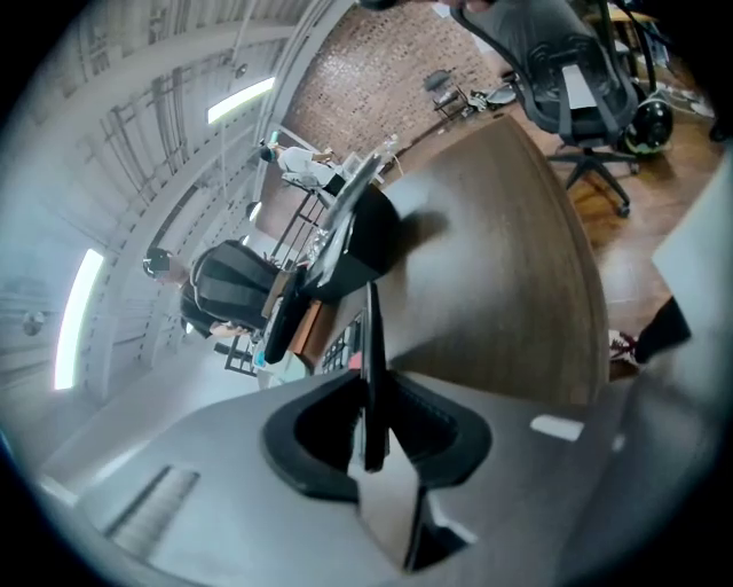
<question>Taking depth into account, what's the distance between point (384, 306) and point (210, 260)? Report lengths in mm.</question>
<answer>The Euclidean distance from point (384, 306) to point (210, 260) measures 596 mm.</answer>
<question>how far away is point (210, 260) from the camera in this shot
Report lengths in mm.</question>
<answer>Point (210, 260) lies at roughly 456 mm from the camera.</answer>
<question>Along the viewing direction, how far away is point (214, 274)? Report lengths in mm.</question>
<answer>From the lens, point (214, 274) is about 461 mm away.</answer>
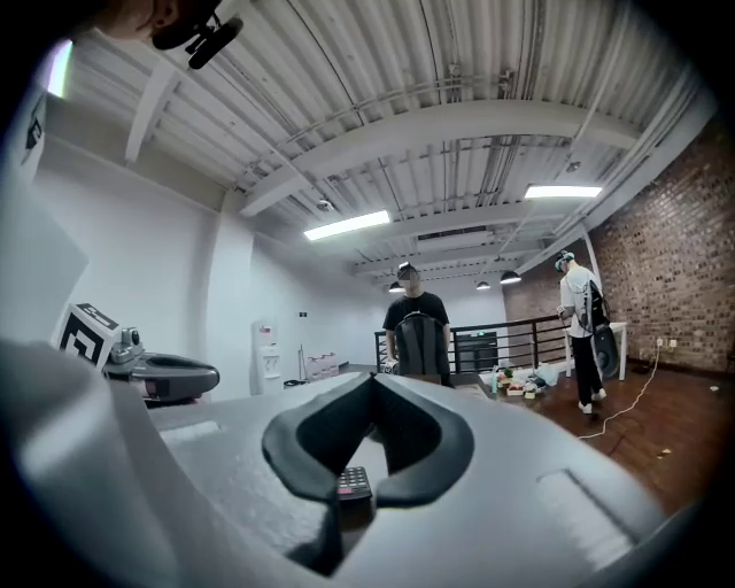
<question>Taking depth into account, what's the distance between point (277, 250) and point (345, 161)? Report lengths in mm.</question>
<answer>The Euclidean distance from point (277, 250) to point (345, 161) measures 2031 mm.</answer>
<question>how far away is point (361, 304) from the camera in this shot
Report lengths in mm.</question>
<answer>Point (361, 304) lies at roughly 5357 mm from the camera.</answer>
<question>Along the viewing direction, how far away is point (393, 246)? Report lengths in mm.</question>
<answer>From the lens, point (393, 246) is about 4062 mm away.</answer>
